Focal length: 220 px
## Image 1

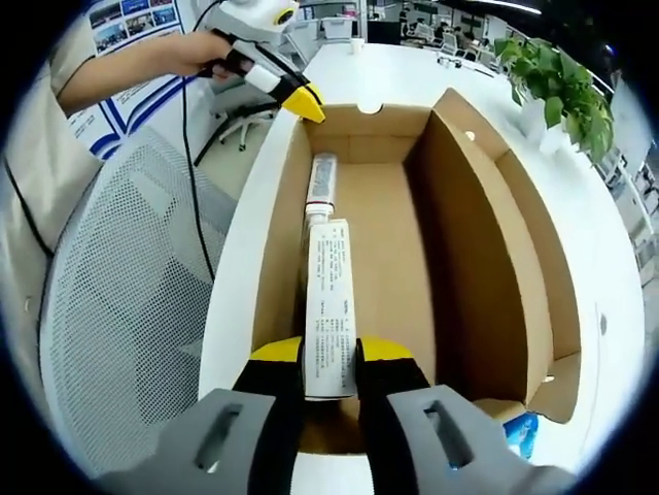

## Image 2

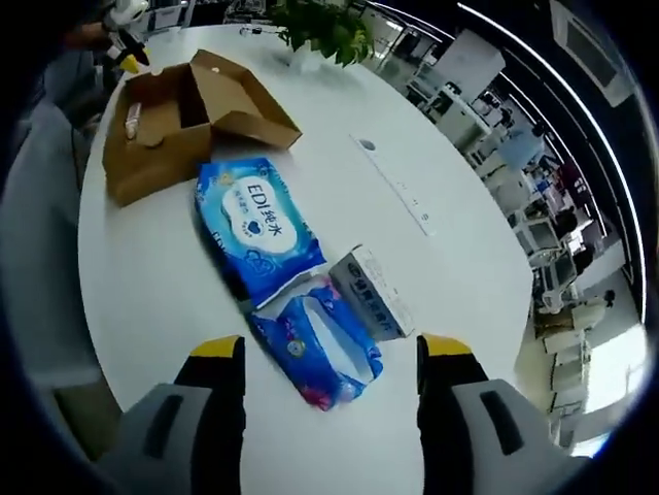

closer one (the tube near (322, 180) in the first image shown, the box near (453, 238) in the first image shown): the box
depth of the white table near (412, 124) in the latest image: 0.666 m
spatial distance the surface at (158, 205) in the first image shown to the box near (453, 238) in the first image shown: 0.298 m
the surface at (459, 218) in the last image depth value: 0.489 m
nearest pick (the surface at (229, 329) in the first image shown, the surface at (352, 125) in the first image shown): the surface at (229, 329) in the first image shown
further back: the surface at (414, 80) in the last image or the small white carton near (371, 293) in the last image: the surface at (414, 80) in the last image
